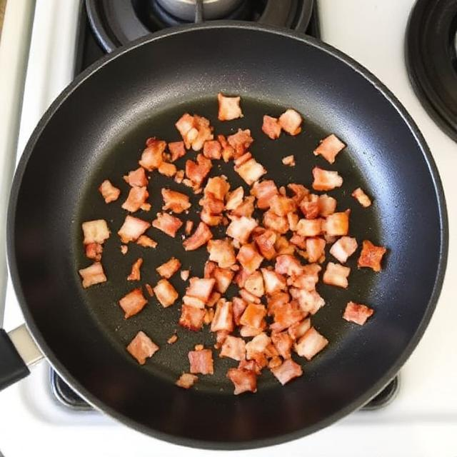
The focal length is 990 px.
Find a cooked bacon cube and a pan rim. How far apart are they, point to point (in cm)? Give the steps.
Cooked bacon cube: at (142, 348), depth: about 67.0 cm
Pan rim: at (249, 442), depth: about 59.8 cm
Gap in the image plane: about 8.6 cm
Depth gap = 67.0 - 59.8 = 7.2 cm
Total distance = sqrt(gap in the image plane^2 + depth gap^2) = sqrt(8.6^2 + 7.2^2) = 11.2 cm
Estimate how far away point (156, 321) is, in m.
0.68
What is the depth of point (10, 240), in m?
0.62
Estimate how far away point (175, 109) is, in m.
0.73
